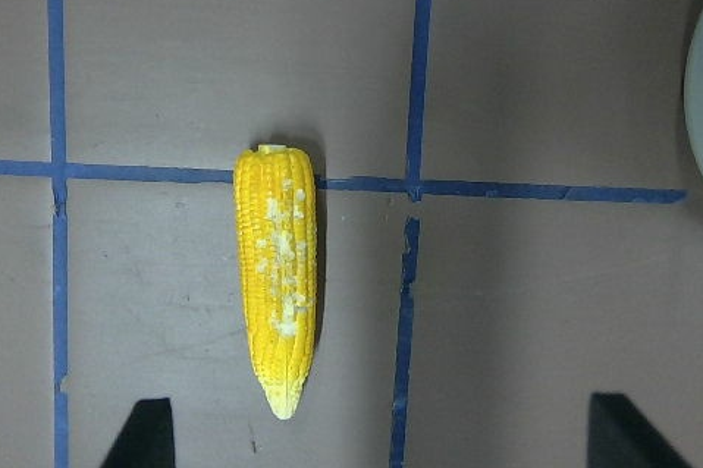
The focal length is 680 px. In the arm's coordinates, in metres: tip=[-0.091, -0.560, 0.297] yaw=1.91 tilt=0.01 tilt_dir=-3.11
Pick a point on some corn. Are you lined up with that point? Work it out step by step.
Corn: at (275, 184)
Going straight down, the gripper lands at: (342, 209)
Offset right in the image ≈ -0.041 m
Offset up in the image ≈ 0.024 m
Image right, in the arm's axes = (cos(yaw), sin(yaw)) = (cos(1.91), sin(1.91)) = (-0.333, 0.943)
Image up, in the arm's axes = (-sin(yaw), cos(yaw)) = (-0.943, -0.333)
Move = offset right · image right + offset up · image up = -0.041 · (-0.333, 0.943) + 0.024 · (-0.943, -0.333) = (-0.009, -0.047) m
Target = tip + move = (-0.091, -0.560) + (-0.009, -0.047) = (-0.100, -0.607) m
Distance to move = √((-0.009)² + (-0.047)²) = 0.048 m
Lined up (within 0.02 m)? 0.048 ≥ 0.02, so no
